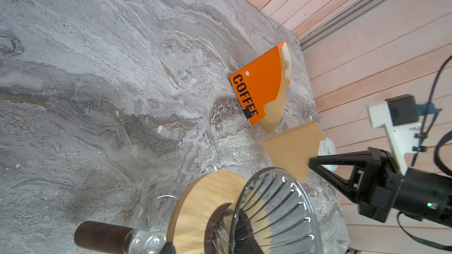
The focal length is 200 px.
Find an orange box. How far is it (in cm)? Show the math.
Position in the image: (260, 81)
Edges: (255, 59), (282, 114)
Span in the image = sqrt((282 - 255)^2 + (114 - 59)^2) = 61 px
Physical span: about 11.6 cm
Distance = focal length * physical span / span in the image = 200 * 11.6 / 61 = 38.0 cm
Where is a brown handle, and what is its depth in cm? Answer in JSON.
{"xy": [100, 237], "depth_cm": 17.0}
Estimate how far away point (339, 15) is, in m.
0.698
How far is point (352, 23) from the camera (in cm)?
69.0
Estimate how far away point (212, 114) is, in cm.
38.1
